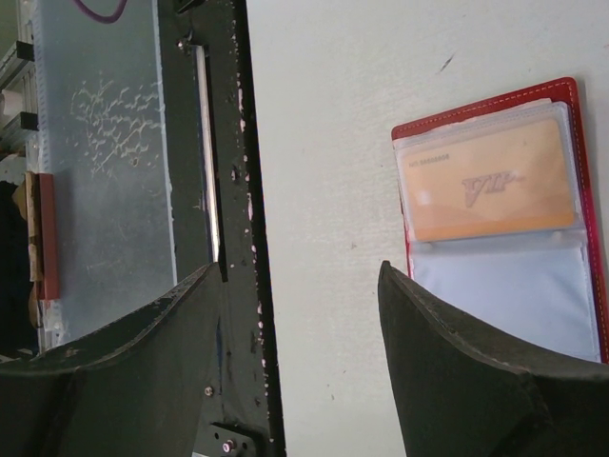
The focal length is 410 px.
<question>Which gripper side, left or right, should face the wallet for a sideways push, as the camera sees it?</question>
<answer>right</answer>
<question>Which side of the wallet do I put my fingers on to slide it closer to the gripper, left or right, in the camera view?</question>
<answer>right</answer>
